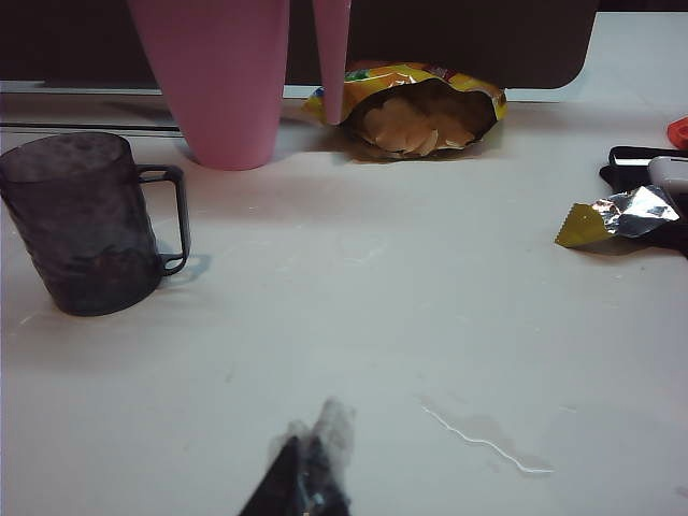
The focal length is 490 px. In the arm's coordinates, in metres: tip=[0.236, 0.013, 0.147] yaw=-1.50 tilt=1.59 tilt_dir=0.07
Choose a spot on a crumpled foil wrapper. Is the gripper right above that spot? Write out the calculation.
Crumpled foil wrapper: at (622, 215)
Spot straight below the gripper: below the picture
Gap right in the picture: about 0.205 m
Gap up in the picture: about 0.273 m
Picture right, in the arm's axes = (cos(yaw), sin(yaw)) = (cos(-1.50), sin(-1.50)) = (0.071, -0.997)
Picture up, in the arm's axes = (-sin(yaw), cos(yaw)) = (0.997, 0.071)
Move = gap right * picture right + gap up * picture up = 0.205 * (0.071, -0.997) + 0.273 * (0.997, 0.071) = (0.287, -0.185) m
Goal = tip + move = (0.236, 0.013) + (0.287, -0.185) = (0.523, -0.172) m
Distance to move = sqrt(0.287^2 + (-0.185)^2) = 0.341 m
Lined up (within 0.02 m)? 0.341 >= 0.02, so no
